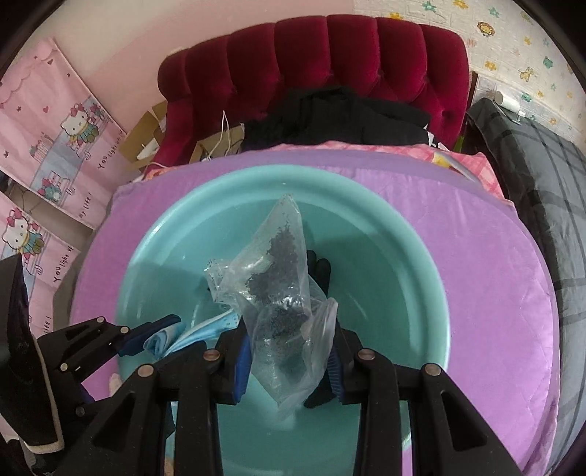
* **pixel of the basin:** (403, 256)
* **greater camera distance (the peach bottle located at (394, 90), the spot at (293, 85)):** not in this picture
